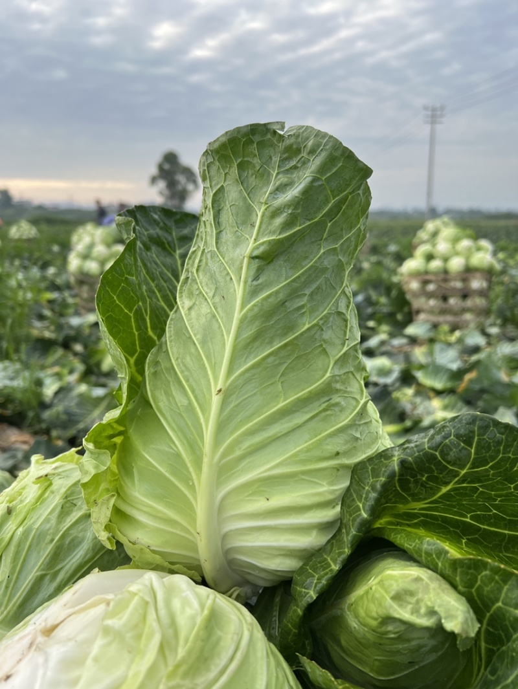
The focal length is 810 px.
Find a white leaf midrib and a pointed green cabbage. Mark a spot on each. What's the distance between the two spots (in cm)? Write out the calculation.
White leaf midrib: pixel (210, 469), depth ≈ 51.6 cm
Pointed green cabbage: pixel (247, 374), depth ≈ 51.8 cm
Gap across the image ≈ 6.4 cm
Depth gap = 51.8 - 51.6 = 0.2 cm
Straight-line distance = √(gap across the image² + depth gap²) = √(6.4² + 0.2²) = 6.4 cm
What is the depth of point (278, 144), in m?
0.518
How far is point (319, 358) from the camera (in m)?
0.519
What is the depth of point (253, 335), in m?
0.517
